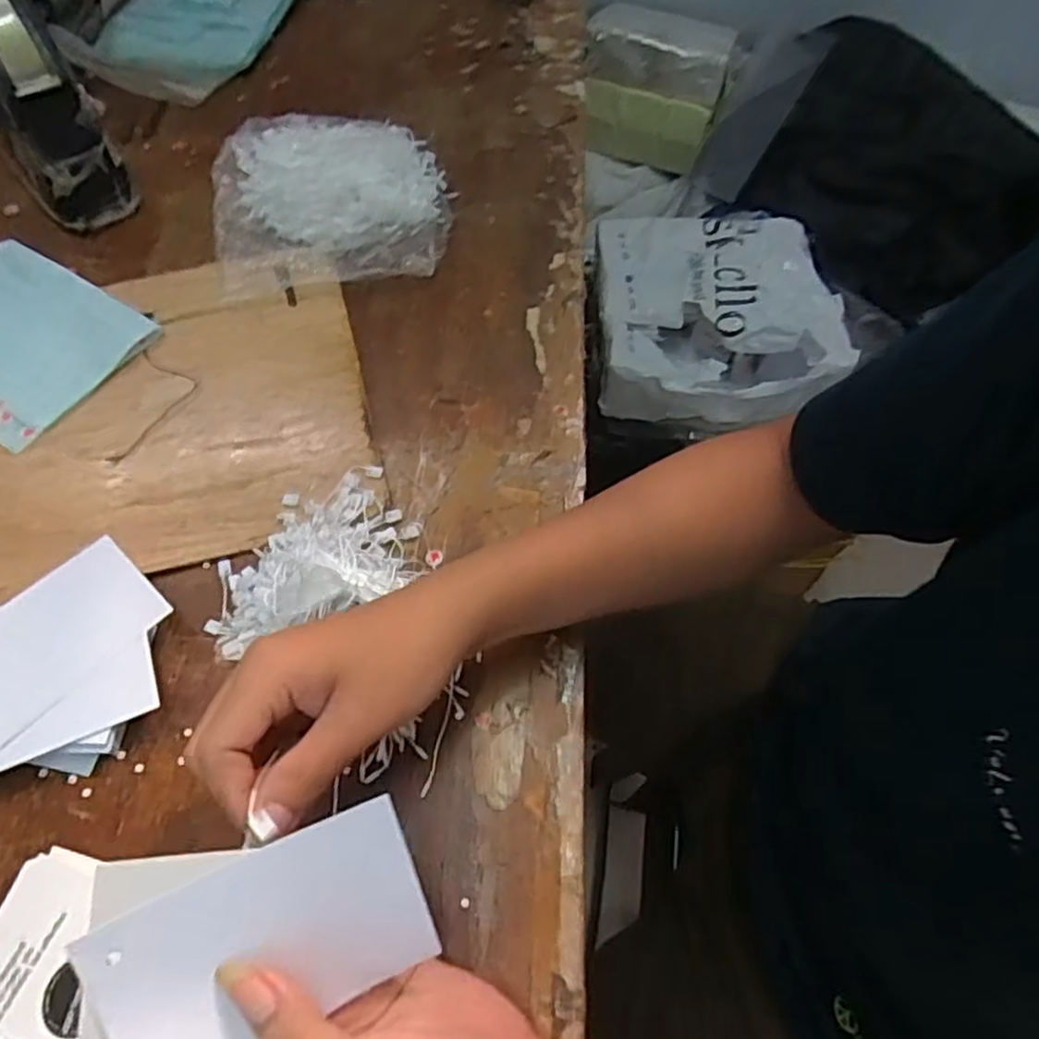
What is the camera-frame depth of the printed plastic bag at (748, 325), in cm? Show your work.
Opposite edges: (598, 325), (899, 327)
Actual size across the line of sight ≈ 37.6 cm
Apparent size = √((899 - 598)² + (327 - 325)²) = 301 px
Focal length ≈ 720 px
Distance from the camera = focal length × actual size / apparent size = 720 × 37.6 / 301 = 89.9 cm
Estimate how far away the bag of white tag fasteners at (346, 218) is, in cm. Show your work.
Opposite edges: (212, 206), (450, 206)
Actual size across the line of sight ≈ 18.3 cm
Apparent size = 450 - 212 = 238 px
Distance from the camera = focal length × actual size / apparent size = 720 × 18.3 / 238 = 55.4 cm
